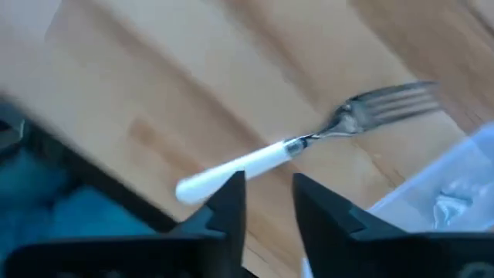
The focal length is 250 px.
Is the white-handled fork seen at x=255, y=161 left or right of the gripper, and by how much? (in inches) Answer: That's 0.3 inches left.
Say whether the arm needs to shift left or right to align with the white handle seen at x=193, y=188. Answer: Left!
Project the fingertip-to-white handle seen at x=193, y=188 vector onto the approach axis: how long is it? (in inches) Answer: 2.2 inches in the pointing direction.
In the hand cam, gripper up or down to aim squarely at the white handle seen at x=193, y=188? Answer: Shift down, then it points at the white handle seen at x=193, y=188.
